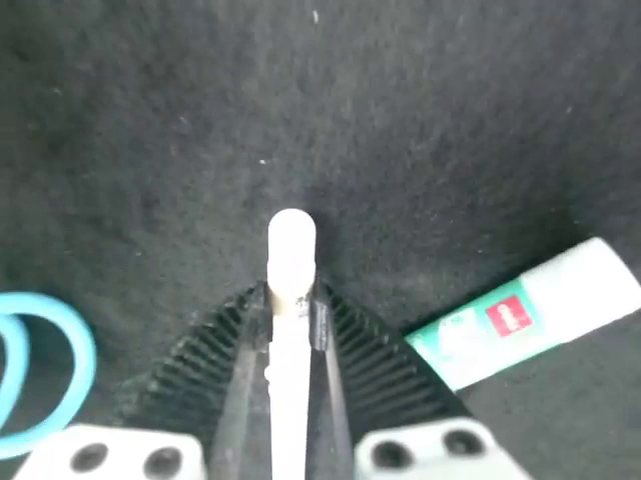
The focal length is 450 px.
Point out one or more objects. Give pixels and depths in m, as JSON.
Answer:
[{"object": "white eraser", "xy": [520, 315], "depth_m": 0.118}]

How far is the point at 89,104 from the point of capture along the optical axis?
111mm

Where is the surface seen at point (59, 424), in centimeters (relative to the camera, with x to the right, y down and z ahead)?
(-8.6, 6.4, 15.3)

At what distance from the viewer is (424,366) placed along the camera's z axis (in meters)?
0.10

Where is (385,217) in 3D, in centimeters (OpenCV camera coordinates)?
(1.9, -0.5, 12.1)

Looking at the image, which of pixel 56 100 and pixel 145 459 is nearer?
pixel 145 459

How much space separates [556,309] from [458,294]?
26 millimetres

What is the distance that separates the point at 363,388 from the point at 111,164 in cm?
8.4

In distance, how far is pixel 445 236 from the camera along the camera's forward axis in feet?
0.40

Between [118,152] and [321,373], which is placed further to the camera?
[321,373]

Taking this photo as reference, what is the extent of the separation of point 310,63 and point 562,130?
0.198ft

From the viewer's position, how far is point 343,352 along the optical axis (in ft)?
0.34

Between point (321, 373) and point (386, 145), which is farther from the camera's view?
point (321, 373)

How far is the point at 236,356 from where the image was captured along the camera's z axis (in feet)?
0.33

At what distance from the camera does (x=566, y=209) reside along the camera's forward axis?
11.6cm

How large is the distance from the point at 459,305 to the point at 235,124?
0.08m

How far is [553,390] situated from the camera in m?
0.15

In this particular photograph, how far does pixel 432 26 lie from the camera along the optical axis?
97 millimetres
